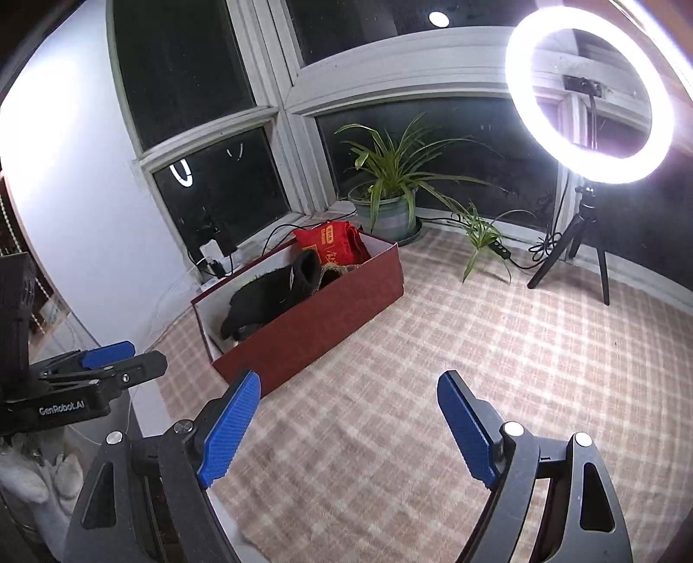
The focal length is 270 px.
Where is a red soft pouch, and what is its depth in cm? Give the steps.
Position in the image: (338, 243)
Opposite edges: (301, 247), (362, 241)
Span in pixels = √((362 - 301)² + (247 - 241)²) = 61 px
True span ≈ 10.8 cm
Depth = focal length × true span / span in pixels = 270 × 10.8 / 61 = 47.8 cm
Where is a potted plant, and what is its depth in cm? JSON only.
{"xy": [386, 211], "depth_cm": 51.0}
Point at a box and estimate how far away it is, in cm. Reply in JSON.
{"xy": [287, 344], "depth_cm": 33.9}
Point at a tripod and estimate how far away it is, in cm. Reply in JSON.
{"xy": [568, 237], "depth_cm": 30.3}
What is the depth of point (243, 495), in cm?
24.2
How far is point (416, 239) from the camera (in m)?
0.576
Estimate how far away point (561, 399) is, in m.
0.237
